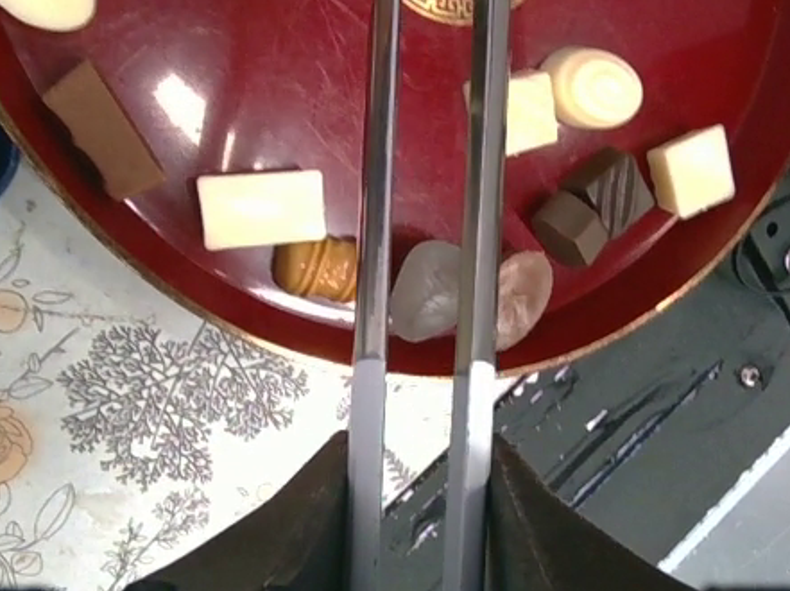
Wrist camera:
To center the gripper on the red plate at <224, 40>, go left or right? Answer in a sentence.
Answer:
Horizontally, the red plate at <224, 40> is offset from the gripper to the left.
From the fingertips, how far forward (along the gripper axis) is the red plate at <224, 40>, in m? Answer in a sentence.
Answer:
Depth-wise, along the approach, the red plate at <224, 40> lies in front of the fingers by 0.134 metres.
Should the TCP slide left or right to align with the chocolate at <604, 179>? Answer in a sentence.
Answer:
The lateral correction needed for the chocolate at <604, 179> is to the right.
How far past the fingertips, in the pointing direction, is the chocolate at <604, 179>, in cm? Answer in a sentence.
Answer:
Counting only the direction the gripper points, the chocolate at <604, 179> is ahead of the jaw tips by 13.8 centimetres.
